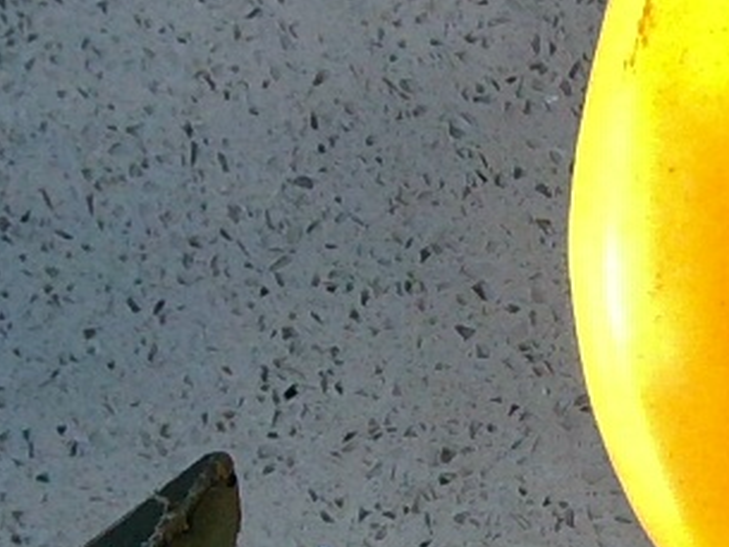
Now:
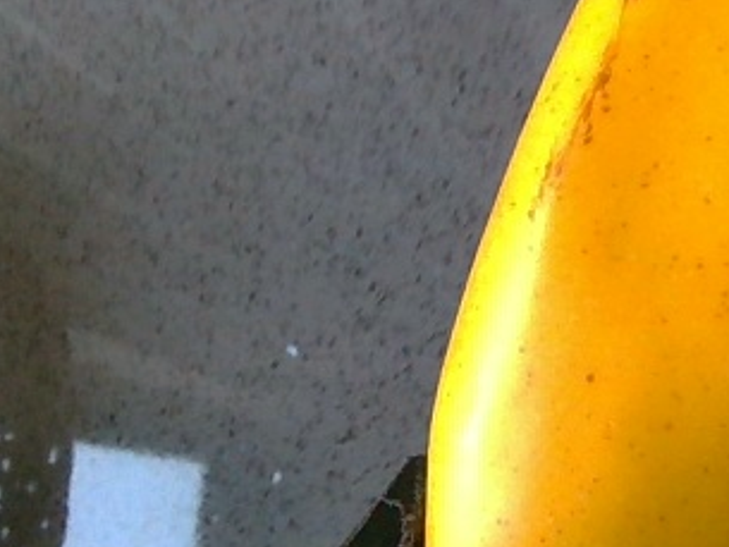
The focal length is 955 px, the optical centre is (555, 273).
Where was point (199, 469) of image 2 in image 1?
out of view
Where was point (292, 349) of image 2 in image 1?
out of view
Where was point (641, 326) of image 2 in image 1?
moved
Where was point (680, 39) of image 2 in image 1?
moved
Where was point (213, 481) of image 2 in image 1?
out of view
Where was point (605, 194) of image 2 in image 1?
moved
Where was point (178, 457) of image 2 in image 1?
out of view
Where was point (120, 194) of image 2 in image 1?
out of view
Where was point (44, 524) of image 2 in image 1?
out of view
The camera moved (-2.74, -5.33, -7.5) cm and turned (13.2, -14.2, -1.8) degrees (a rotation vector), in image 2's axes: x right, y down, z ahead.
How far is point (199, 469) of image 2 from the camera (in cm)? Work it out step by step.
Same point in image 1: out of view, so can't triangulate
Depth by eye ~ 28.0 cm
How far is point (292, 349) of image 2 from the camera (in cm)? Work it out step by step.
Same point in image 1: out of view, so can't triangulate
Depth by eye ~ 28.4 cm
